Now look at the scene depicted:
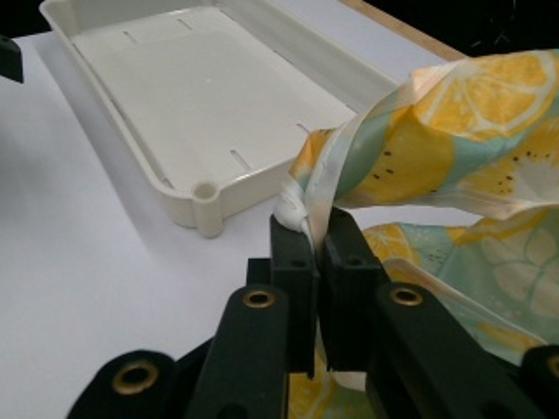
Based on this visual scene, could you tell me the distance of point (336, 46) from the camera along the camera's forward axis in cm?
33.6

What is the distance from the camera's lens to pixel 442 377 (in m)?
0.051

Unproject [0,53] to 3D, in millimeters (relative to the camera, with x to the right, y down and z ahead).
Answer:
(-163, -92, 219)

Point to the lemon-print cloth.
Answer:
(509, 149)

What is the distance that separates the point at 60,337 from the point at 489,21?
174.0 cm

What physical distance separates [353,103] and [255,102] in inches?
3.42

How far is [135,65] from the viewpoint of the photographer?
0.368 metres

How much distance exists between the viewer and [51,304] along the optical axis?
210 millimetres

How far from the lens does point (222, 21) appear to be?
43.6 centimetres

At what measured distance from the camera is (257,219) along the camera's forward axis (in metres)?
0.255

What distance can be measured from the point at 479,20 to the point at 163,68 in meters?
1.422

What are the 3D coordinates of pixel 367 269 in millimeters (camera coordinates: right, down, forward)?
(18, 12, 76)

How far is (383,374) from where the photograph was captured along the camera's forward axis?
71 millimetres

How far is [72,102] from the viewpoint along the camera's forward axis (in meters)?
0.329

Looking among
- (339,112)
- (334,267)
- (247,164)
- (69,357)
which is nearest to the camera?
(334,267)

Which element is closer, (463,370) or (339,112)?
(463,370)

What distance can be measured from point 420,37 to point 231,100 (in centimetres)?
28.3

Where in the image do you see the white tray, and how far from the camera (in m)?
(203, 203), 0.215 m

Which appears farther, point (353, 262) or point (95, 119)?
point (95, 119)
